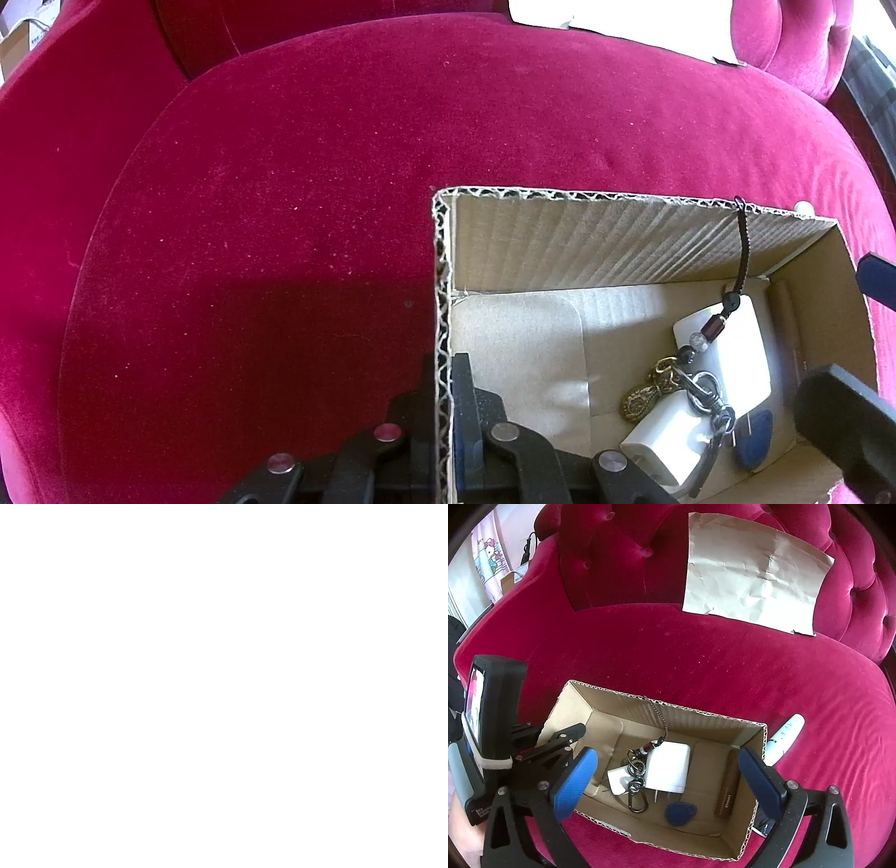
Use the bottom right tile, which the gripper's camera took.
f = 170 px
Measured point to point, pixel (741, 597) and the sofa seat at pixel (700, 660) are 19.3 centimetres apart.
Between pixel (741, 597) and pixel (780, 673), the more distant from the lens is pixel (741, 597).
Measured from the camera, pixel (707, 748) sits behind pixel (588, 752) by 9.1 centimetres.
